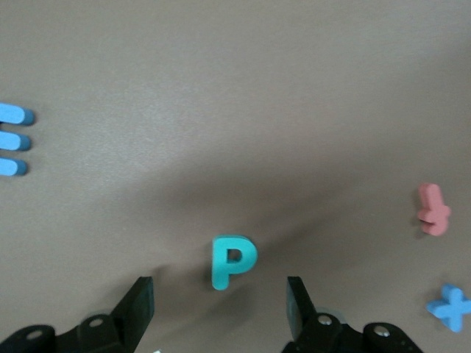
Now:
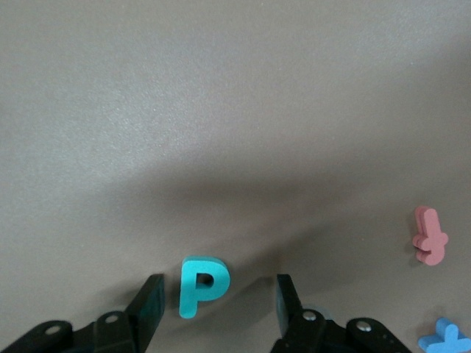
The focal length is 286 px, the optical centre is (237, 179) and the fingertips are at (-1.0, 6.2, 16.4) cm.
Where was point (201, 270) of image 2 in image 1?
[230, 246]
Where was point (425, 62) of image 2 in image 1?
[425, 60]
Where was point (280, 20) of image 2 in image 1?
[292, 19]
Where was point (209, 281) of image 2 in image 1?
[238, 256]
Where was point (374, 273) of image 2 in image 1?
[384, 246]
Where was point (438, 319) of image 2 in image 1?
[444, 285]
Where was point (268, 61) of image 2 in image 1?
[283, 57]
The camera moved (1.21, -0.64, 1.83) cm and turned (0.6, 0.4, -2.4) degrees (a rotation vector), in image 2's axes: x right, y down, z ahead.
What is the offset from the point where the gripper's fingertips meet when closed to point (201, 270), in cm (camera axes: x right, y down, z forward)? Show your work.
Same point in image 1: (230, 246)
Lens distortion: small
Corrected for the turn = (230, 246) rotated by (-0.6, -0.4, 2.4) degrees = (225, 249)
Parallax in x = 225 - 201 = 24 px
Pixels from centre = 225 - 237 = -12 px
Depth = (focal length · move right - pixels from centre · move ahead) / parallax = (286 · 1.21 - (-12) · 1.83) / 24 = (346.06 - (-21.96)) / 24 = 368.02 / 24 = 15.3 cm
Right of the camera = (x - centre x) · depth / focal length = (201 - 237) · 15.3 / 286 = -1.9 cm
Down from the camera = (y - centre y) · depth / focal length = (270 - 179) · 15.3 / 286 = 4.9 cm
From the fingertips = (right, down, depth) - fingertips = (-1.9, 4.9, 15.3) - (-1.0, 6.2, 16.4) = (-0.9, -1.3, -1.1) cm
Between the fingers? maybe
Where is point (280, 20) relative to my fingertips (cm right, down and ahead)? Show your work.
Same point in image 1: (292, 19)
Lens distortion: small
Corrected for the turn = (292, 19) rotated by (-0.6, -0.4, 2.4) degrees = (296, 26)
Parallax in x = 296 - 280 = 16 px
Pixels from centre = 296 - 237 = 59 px
Depth = (focal length · move right - pixels from centre · move ahead) / parallax = (286 · 1.21 - 59 · 1.83) / 16 = (346.06 - 107.97) / 16 = 238.09 / 16 = 14.9 cm
Right of the camera = (x - centre x) · depth / focal length = (280 - 237) · 14.9 / 286 = 2.2 cm
Down from the camera = (y - centre y) · depth / focal length = (20 - 179) · 14.9 / 286 = -8.3 cm
From the fingertips = (right, down, depth) - fingertips = (2.2, -8.3, 14.9) - (-1.0, 6.2, 16.4) = (3.2, -14.5, -1.5) cm
Between the fingers? no
